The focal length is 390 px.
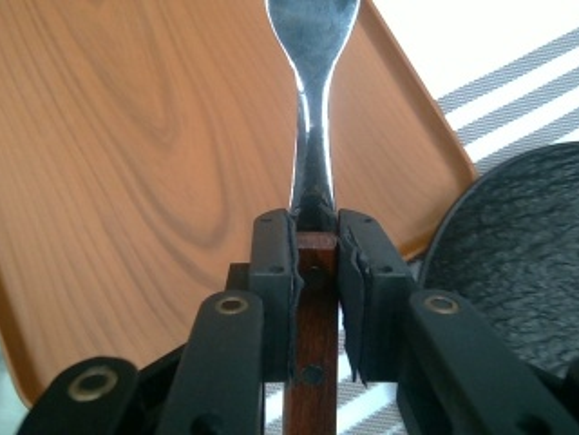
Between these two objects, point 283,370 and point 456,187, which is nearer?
point 283,370

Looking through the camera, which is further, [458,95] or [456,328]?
[458,95]

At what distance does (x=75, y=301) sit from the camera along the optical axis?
0.209 metres

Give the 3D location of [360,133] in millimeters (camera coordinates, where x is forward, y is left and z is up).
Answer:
(237, -43, 51)

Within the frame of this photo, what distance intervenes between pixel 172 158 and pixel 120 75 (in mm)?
64

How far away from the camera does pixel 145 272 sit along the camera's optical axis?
0.214 m

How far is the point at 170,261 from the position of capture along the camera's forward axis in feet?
0.710

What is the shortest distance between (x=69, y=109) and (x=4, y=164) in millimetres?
48

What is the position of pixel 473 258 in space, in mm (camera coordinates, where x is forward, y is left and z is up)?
(212, -98, -22)

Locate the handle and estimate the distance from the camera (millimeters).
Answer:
(312,307), 92 millimeters

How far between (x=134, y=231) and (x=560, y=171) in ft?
0.783

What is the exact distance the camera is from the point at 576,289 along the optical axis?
0.219m

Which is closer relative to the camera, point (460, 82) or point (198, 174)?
point (198, 174)

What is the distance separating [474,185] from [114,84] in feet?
0.709

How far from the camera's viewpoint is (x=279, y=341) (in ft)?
0.249

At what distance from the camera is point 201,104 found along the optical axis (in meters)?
0.236

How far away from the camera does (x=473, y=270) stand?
0.693ft

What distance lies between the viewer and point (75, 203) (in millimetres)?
220
